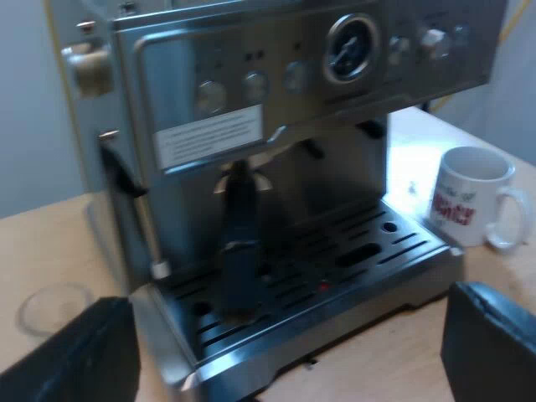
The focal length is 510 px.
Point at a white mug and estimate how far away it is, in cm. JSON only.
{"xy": [462, 190], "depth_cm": 56.2}
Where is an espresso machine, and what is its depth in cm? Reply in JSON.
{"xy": [231, 121], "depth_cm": 31.4}
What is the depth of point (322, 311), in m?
0.451
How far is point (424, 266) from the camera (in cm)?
49.9
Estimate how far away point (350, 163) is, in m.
0.545
